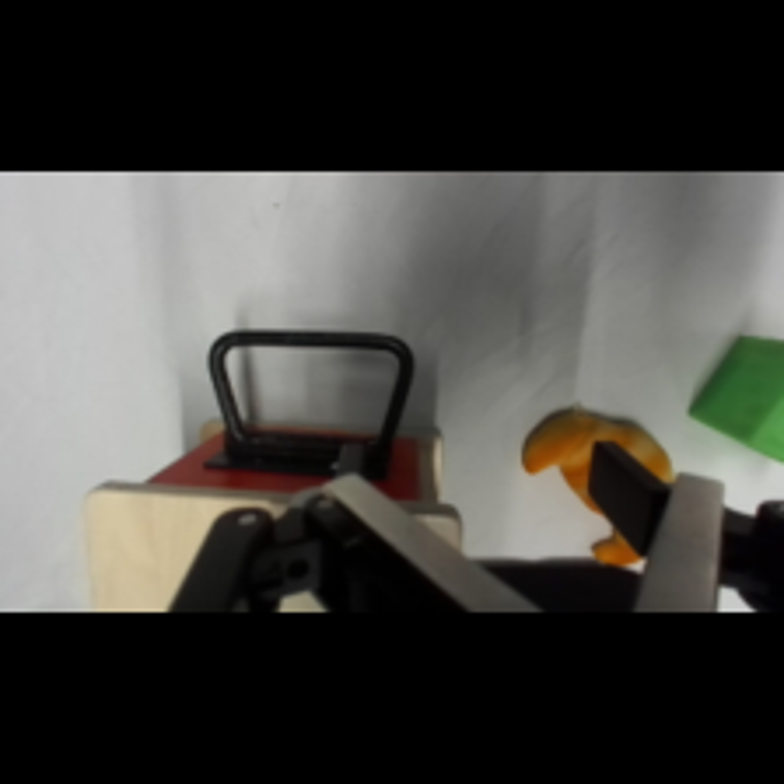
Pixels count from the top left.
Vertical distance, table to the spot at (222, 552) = 18.0 centimetres.
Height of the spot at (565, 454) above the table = 1.7 centimetres.
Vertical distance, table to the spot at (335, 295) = 0.0 centimetres.
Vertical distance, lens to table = 26.0 centimetres.
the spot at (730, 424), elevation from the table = 3.4 centimetres.
